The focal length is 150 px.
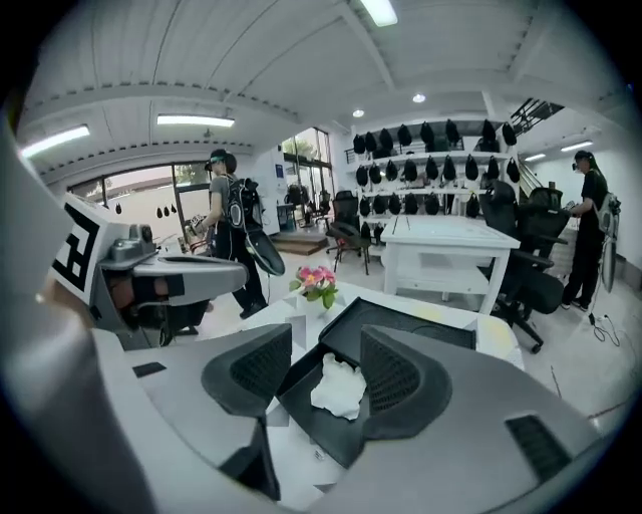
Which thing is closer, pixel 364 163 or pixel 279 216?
pixel 364 163

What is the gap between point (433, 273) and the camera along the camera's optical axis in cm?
65.4

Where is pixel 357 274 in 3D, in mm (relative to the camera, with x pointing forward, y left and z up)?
(1889, -439, -281)

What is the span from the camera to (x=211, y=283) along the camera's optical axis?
0.111 m

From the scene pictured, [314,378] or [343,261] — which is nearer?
[314,378]

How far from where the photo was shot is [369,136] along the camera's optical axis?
1.557m

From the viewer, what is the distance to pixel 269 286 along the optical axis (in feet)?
6.214

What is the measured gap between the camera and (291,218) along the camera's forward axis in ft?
15.668

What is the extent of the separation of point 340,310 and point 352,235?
184.3 cm

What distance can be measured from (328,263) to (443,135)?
91.68 inches

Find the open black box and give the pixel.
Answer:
[311, 408]

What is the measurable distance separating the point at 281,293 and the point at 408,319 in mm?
1630

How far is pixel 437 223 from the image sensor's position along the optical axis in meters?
0.781

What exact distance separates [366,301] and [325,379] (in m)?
0.179

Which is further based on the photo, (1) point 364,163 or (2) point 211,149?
(2) point 211,149

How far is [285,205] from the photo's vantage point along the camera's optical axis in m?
4.652

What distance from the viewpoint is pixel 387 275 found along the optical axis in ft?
2.221

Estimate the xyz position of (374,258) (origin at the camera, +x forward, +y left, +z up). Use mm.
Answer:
(2279, -798, -94)
